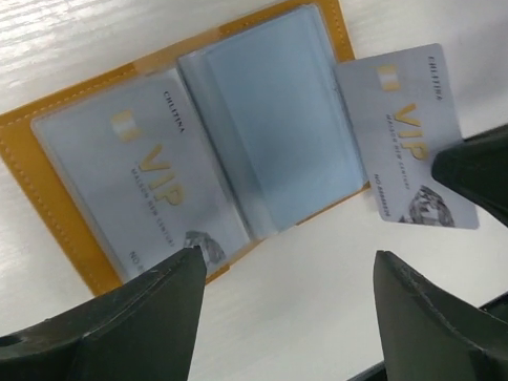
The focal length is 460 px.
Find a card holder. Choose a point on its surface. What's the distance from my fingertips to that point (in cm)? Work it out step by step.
Where the fingertips would meet: pixel (289, 258), depth ≈ 14.9 cm
Card holder: pixel (191, 150), depth ≈ 19.7 cm
Ahead = object depth − fingertip depth = 19.7 − 14.9 = 4.8 cm
Right of the fingertips ≈ -4.4 cm
Down from the fingertips ≈ -4.1 cm
Total distance = √(ahead² + right² + down²) = √(4.8² + (-4.4)² + (-4.1)²) = 7.7 cm
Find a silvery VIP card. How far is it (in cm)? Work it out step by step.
Location: (395, 84)
Opposite edges: (387, 53), (424, 224)
Size in the image = √((424 − 387)² + (224 − 53)²) = 175 px
True size ≈ 8.1 cm
Distance from the camera = focal length × true size / size in the image = 460 × 8.1 / 175 = 21.3 cm
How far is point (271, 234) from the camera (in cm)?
22.9
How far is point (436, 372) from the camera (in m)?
0.077
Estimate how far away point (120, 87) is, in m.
0.175
